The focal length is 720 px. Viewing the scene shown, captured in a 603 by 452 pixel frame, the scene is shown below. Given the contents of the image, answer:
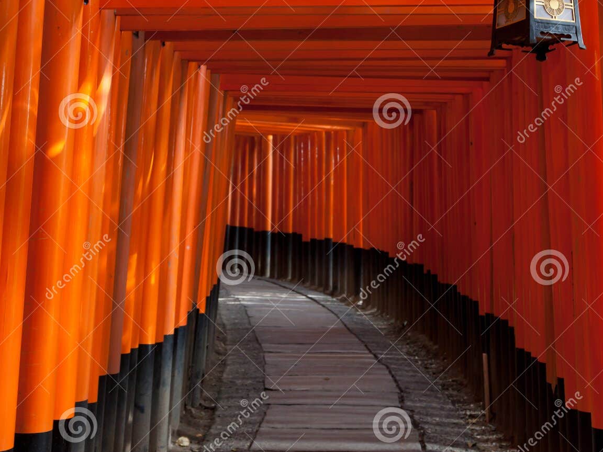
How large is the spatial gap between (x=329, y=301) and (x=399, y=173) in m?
3.19

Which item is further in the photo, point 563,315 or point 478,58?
point 478,58

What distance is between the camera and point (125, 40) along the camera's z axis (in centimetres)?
493

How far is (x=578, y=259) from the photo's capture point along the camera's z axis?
176 inches

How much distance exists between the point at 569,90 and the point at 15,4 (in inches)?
127

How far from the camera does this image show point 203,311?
8451 mm

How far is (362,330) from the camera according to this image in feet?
34.9

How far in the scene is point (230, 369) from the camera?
8.64 m

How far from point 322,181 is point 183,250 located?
7500 millimetres

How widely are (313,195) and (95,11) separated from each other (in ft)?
34.4

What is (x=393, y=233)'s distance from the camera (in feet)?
36.1

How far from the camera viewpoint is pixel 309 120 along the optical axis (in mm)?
11495

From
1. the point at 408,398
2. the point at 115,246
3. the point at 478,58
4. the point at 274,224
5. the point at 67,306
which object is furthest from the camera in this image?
the point at 274,224

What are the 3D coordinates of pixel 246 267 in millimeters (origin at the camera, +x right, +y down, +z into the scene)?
(-1288, 957, 16849)

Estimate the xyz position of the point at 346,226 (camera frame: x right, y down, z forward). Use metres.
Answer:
(0.84, 0.01, 13.25)

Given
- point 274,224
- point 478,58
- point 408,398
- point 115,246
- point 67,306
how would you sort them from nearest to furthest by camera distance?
point 67,306 < point 115,246 < point 478,58 < point 408,398 < point 274,224

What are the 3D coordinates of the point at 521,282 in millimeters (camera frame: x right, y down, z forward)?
(1827, 466, 5949)

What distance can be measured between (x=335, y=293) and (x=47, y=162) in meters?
10.2

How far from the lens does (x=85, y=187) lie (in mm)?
4134

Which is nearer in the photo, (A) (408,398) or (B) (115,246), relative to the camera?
(B) (115,246)

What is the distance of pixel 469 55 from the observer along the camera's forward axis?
19.3 ft

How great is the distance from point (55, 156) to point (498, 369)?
4.70 metres

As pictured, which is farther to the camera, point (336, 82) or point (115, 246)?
point (336, 82)
